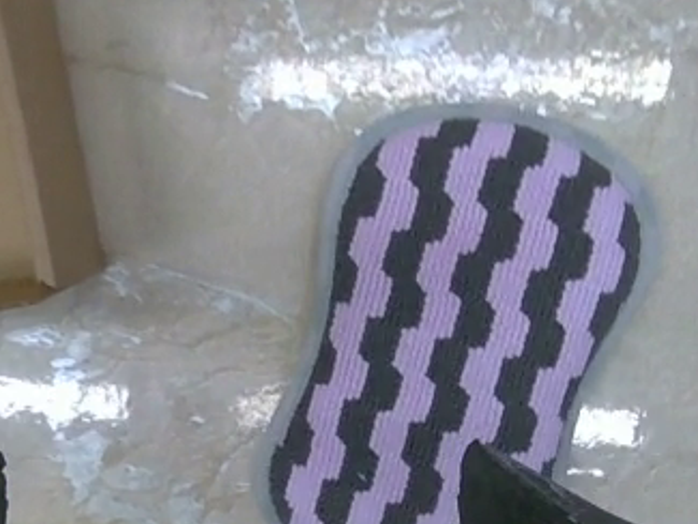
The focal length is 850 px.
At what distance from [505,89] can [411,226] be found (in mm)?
50

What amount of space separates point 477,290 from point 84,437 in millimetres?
133

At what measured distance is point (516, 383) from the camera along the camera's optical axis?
242 mm

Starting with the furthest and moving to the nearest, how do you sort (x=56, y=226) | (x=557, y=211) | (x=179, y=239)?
(x=179, y=239)
(x=557, y=211)
(x=56, y=226)

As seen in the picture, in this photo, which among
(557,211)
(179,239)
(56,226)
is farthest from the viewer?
(179,239)

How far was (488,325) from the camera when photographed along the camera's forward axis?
9.51 inches

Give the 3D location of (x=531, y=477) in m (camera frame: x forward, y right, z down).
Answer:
(0.124, 0.026, 0.032)

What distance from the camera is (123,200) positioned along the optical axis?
0.259 m

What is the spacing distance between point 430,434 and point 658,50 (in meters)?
0.124

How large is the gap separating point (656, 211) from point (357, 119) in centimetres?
8.9

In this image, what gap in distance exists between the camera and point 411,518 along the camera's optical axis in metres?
0.246

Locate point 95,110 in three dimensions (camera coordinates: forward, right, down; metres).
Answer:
(0.257, -0.078, -0.046)

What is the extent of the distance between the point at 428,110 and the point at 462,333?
6.6 centimetres

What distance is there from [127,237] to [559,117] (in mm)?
132

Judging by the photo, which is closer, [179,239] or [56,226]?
[56,226]

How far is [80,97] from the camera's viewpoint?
25.7cm

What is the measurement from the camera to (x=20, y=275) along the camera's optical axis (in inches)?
10.29

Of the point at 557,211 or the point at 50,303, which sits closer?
the point at 557,211

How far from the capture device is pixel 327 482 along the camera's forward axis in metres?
0.247

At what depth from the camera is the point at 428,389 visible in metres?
0.243

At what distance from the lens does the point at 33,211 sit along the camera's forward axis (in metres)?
0.209

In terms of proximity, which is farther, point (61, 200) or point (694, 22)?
point (694, 22)

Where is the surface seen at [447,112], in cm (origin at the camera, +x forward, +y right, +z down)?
(25.6, 2.7, -4.2)
